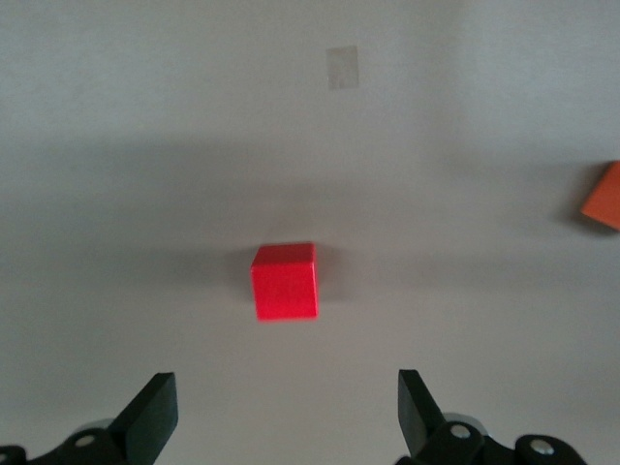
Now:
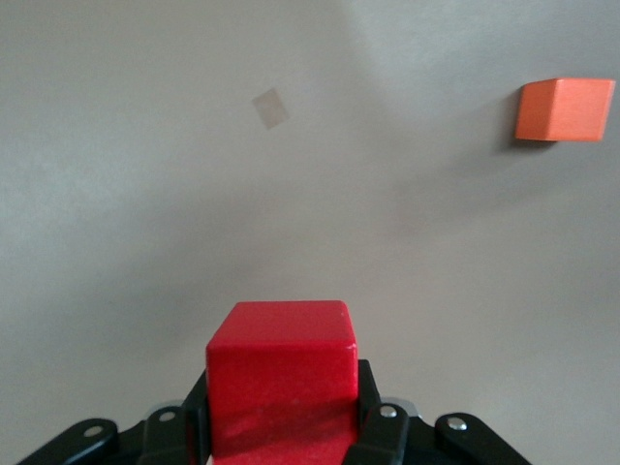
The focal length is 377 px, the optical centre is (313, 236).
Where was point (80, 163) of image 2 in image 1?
[104, 34]
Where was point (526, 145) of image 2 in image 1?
[587, 225]
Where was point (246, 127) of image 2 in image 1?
[307, 76]
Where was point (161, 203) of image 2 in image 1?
[176, 120]
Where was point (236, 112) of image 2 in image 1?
[304, 55]
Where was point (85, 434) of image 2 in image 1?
on the gripper
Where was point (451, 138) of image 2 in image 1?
[516, 183]
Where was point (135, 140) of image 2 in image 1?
[177, 36]
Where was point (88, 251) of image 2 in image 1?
[71, 138]
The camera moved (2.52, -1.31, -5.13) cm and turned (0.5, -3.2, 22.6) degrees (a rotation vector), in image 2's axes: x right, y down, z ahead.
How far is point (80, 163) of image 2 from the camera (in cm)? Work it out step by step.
Same point in image 1: (104, 34)
Lens distortion: small
With the camera's turn undone = (104, 34) rotated by (-0.5, 3.2, -22.6) degrees = (73, 133)
Parallax in y = 133 − 163 = -30 px
Pixels from centre = 133 − 236 = -103 px
Depth = (focal length × move down − pixels from centre × move ahead) / parallax = (377 × (-1.31) − (-103) × (-5.13)) / (-30) = (-493.87 − 528.39) / (-30) = -1022.26 / (-30) = 34.1 cm
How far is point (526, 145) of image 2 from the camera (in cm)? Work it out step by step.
Same point in image 1: (587, 225)
Lens distortion: small
With the camera's turn undone = (587, 225) rotated by (-0.5, 3.2, -22.6) degrees = (593, 115)
Parallax in x = 593 − 526 = 67 px
Pixels from centre = 593 − 313 = 280 px
Depth = (focal length × move right − pixels from centre × move ahead) / parallax = (377 × 2.52 − 280 × (-5.13)) / 67 = (950.04 − (-1436.4)) / 67 = 2386.44 / 67 = 35.6 cm
